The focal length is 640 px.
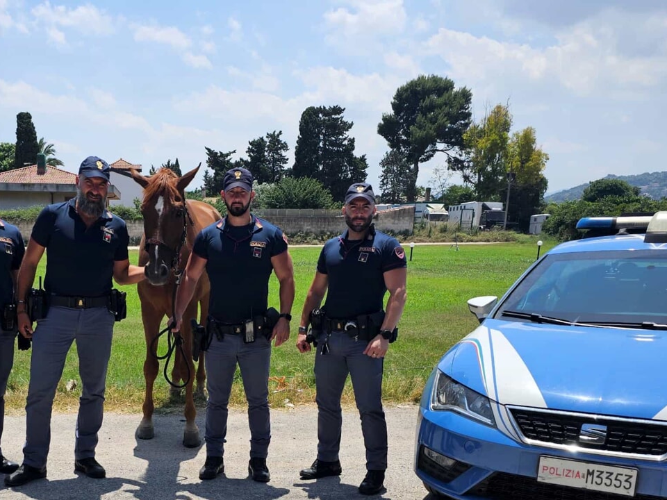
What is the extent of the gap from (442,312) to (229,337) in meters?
9.60

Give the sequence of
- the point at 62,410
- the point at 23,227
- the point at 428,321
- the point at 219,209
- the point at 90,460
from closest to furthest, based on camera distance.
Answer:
the point at 90,460, the point at 62,410, the point at 428,321, the point at 23,227, the point at 219,209

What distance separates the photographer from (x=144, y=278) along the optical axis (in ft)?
16.6

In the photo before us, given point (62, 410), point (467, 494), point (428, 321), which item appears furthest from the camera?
point (428, 321)

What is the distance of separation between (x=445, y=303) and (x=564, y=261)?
34.9ft

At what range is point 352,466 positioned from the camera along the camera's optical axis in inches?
189

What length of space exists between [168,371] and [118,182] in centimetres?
5506

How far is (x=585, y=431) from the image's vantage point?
2.98 meters

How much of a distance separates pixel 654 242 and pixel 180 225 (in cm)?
364

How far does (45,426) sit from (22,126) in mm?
70712

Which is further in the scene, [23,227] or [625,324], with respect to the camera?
[23,227]

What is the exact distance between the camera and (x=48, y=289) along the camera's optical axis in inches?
179

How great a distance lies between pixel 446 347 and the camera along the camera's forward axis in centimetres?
945

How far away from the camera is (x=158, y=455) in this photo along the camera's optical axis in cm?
507

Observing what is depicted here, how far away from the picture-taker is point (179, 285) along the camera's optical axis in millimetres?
4988

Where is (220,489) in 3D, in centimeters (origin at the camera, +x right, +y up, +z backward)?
(-76, -161, -434)

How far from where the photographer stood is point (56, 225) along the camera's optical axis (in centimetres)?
451

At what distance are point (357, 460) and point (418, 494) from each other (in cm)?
79

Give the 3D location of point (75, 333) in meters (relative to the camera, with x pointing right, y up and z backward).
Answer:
(-1.82, -0.59, -4.57)

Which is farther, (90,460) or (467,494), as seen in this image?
(90,460)

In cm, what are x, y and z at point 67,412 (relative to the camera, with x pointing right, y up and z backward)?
(-250, -153, -607)

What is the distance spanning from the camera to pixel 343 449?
204 inches

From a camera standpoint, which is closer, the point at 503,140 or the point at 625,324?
the point at 625,324
